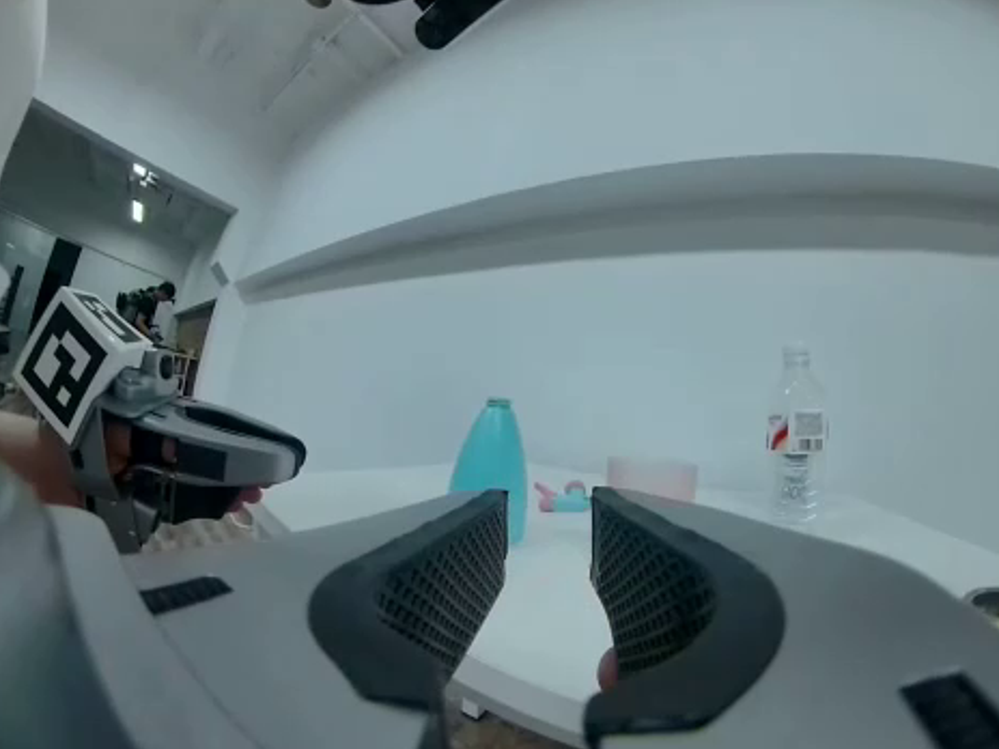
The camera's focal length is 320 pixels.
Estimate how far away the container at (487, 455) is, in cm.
31.6
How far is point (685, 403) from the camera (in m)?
0.692
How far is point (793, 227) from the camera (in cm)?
67.3
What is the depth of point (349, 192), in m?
1.450
